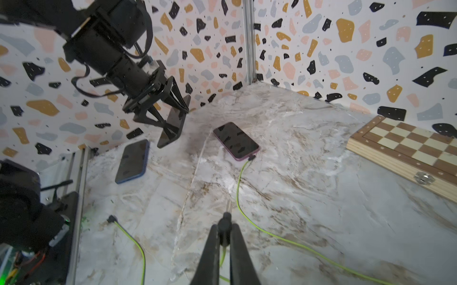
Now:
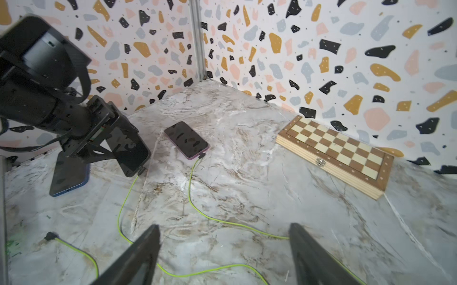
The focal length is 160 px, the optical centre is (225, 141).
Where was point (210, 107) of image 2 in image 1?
[260, 109]
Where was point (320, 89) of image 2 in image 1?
[415, 80]
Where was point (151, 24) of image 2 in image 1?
[206, 31]
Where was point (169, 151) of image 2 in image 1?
[217, 151]
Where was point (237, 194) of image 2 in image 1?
[295, 207]
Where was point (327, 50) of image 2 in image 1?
[430, 26]
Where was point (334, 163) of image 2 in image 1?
[450, 181]
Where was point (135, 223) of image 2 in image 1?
[182, 220]
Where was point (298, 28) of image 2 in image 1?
[382, 5]
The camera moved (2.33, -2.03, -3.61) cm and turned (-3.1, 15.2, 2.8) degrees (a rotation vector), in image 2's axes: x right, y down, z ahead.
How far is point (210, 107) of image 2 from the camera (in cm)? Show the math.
Same point in image 1: (260, 109)
Lens distortion: small
Corrected for the turn = (260, 109) rotated by (3.1, -15.2, -2.8) degrees = (215, 100)
Shift in y = 100 - 107 = -7 px, too small to triangulate
Depth: about 59.6 cm
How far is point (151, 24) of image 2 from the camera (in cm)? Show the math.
Same point in image 1: (206, 31)
Lens distortion: small, but non-square pixels can throw off triangulation
Depth: about 58.2 cm
